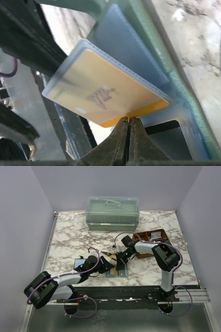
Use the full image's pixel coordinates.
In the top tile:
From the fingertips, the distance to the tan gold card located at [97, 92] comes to 3.3 cm.
